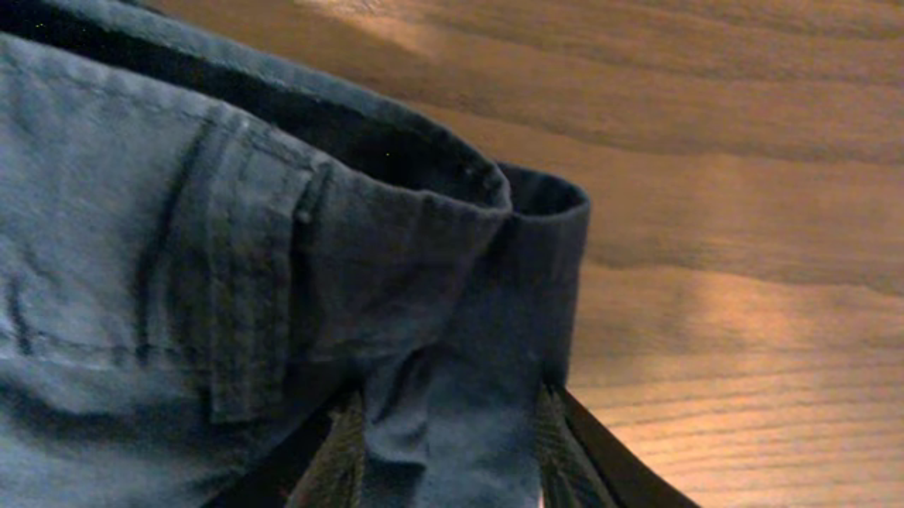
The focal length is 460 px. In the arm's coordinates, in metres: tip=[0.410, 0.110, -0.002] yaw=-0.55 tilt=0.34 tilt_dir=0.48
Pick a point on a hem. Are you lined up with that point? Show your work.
Hem: at (466, 353)
Going straight down, the gripper lands at: (442, 407)
Error right in the picture ≈ 0.005 m
Error up in the picture ≈ 0.013 m
Picture right, in the arm's axes = (cos(yaw), sin(yaw)) = (cos(-0.55), sin(-0.55)) = (0.853, -0.523)
Picture up, in the arm's axes = (-sin(yaw), cos(yaw)) = (0.523, 0.853)
Move = error right · picture right + error up · picture up = 0.005 · (0.853, -0.523) + 0.013 · (0.523, 0.853) = (0.011, 0.008) m
New position = tip + move = (0.410, 0.110) + (0.011, 0.008) = (0.421, 0.118) m
Distance to move = √(0.011² + 0.008²) = 0.014 m
Lined up (within 0.02 m)? 0.014 < 0.02, so yes
